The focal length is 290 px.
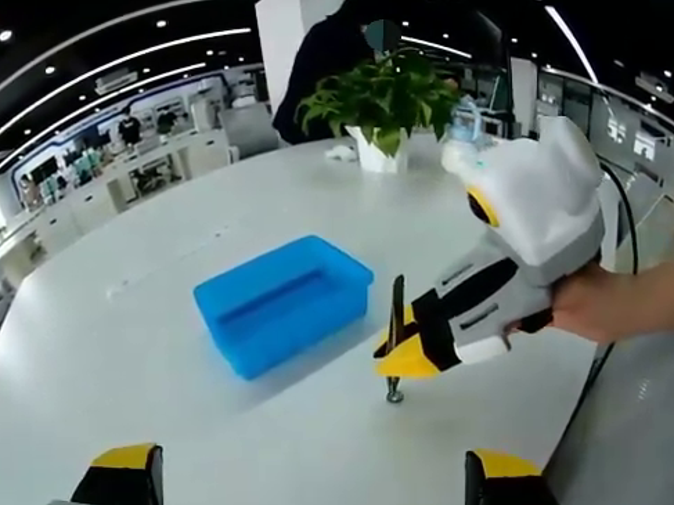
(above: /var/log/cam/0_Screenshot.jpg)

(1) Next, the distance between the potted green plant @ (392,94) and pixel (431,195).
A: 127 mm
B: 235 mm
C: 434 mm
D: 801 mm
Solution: B
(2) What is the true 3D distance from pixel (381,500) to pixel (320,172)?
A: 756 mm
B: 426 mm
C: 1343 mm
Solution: A
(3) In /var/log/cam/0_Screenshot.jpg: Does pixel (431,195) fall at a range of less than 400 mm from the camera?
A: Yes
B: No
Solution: B
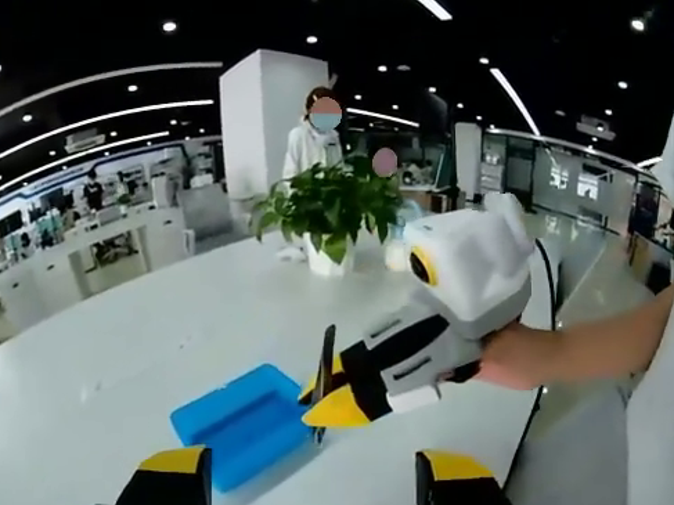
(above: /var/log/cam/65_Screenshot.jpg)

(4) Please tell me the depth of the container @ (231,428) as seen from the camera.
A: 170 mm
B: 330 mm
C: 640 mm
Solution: B
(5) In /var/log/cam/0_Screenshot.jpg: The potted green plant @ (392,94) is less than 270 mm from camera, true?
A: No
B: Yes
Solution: A
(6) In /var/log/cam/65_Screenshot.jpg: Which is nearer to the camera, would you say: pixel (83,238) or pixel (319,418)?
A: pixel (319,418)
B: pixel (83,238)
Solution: A
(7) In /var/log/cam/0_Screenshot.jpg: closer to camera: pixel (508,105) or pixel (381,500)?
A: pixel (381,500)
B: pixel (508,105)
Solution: A
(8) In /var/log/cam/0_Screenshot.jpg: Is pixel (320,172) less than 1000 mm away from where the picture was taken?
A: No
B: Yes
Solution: B
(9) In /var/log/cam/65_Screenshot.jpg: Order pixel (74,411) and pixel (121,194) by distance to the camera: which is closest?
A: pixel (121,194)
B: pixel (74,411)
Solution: B
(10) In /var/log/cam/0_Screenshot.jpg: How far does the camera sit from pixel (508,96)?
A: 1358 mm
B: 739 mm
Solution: A
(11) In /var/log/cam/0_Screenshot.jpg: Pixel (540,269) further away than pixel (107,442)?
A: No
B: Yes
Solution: A
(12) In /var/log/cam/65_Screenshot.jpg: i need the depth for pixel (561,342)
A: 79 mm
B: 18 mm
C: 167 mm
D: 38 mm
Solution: C
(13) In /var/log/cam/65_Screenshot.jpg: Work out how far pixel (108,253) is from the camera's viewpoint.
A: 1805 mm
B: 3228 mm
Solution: B
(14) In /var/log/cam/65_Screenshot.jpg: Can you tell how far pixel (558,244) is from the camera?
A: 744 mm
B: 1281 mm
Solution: B
